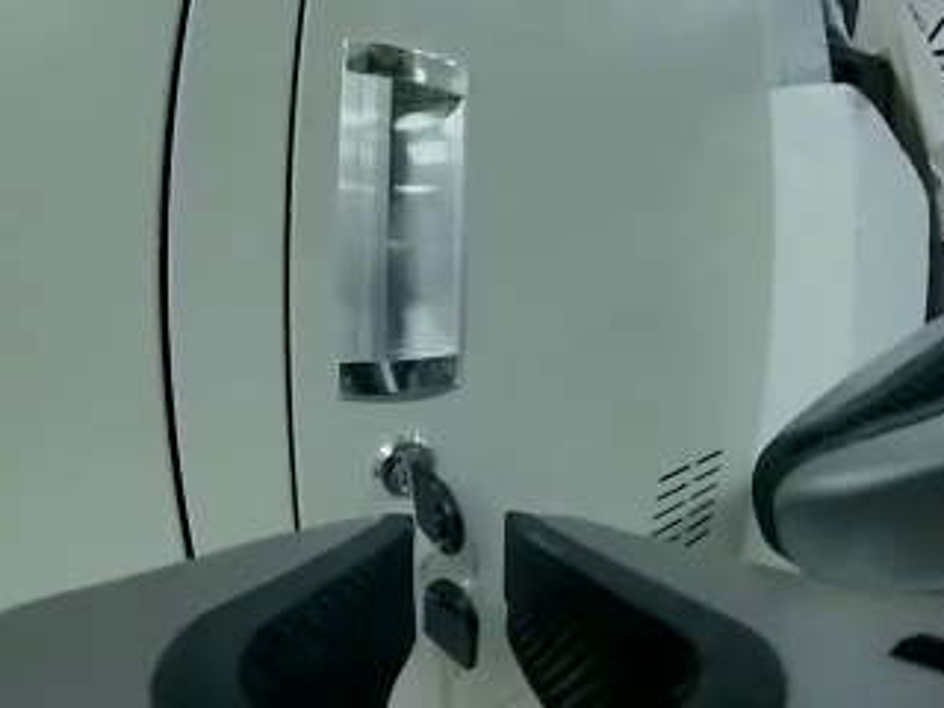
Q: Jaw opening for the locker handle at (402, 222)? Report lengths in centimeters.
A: 4.1 centimeters
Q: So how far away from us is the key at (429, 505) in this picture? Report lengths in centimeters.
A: 13.4 centimeters
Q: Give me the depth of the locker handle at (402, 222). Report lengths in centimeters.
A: 13.5 centimeters
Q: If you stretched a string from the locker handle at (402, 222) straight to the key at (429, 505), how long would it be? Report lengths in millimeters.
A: 90 millimeters
